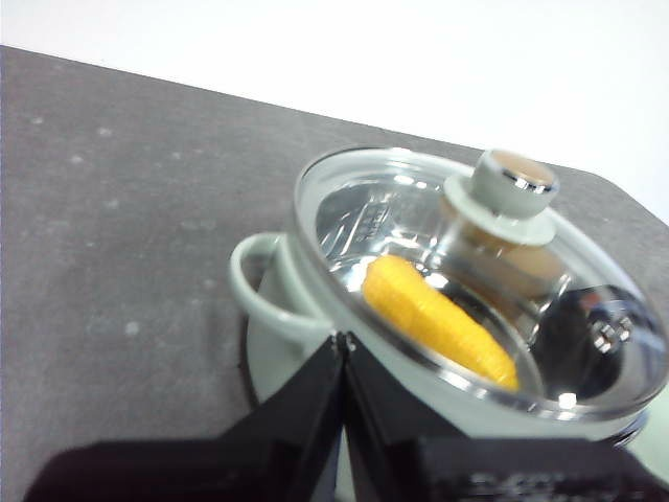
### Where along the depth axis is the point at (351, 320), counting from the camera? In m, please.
0.222 m

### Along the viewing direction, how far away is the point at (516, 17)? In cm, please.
80.3 cm

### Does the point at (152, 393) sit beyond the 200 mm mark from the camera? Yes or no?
yes

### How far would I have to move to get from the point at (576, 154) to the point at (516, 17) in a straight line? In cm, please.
36.3 cm

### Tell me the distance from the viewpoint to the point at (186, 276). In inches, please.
15.7 in

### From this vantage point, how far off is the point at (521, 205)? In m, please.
0.259 m

